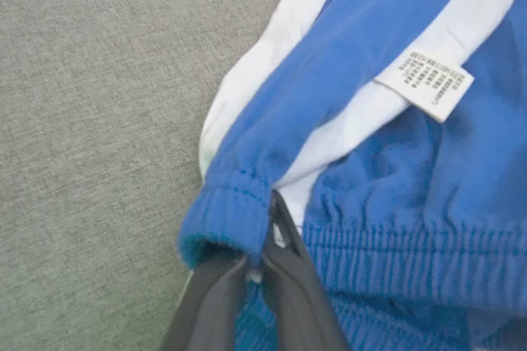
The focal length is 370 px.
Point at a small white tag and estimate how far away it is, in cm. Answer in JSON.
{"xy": [432, 82], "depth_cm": 13.0}
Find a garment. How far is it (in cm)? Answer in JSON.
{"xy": [402, 208], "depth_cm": 10.8}
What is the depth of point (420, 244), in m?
0.10
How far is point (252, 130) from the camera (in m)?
0.10
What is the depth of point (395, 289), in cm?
9.5
